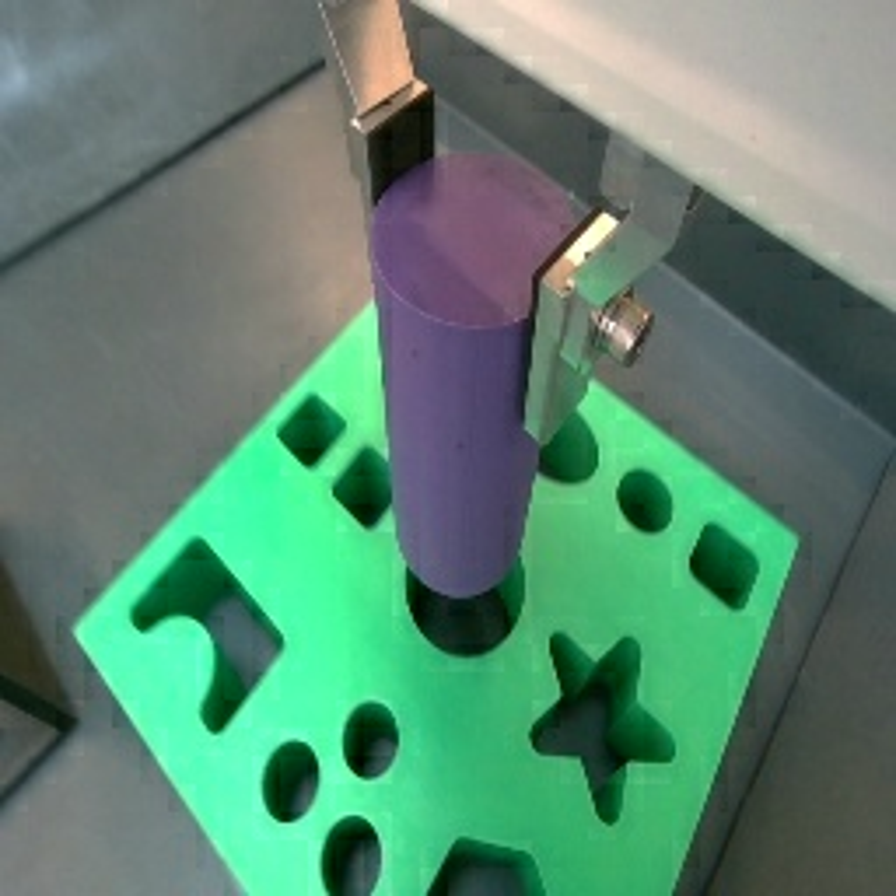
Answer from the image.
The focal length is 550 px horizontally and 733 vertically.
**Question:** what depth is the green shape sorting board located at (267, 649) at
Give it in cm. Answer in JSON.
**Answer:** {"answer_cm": 26.8}

